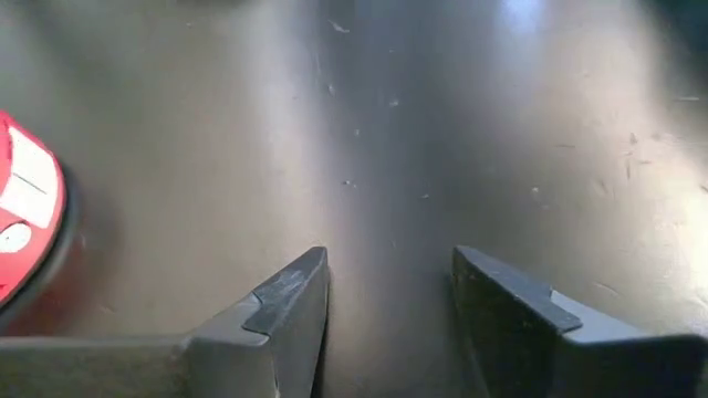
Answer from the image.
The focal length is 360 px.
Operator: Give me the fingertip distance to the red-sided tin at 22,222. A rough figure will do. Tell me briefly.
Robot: Distance is 108 millimetres.
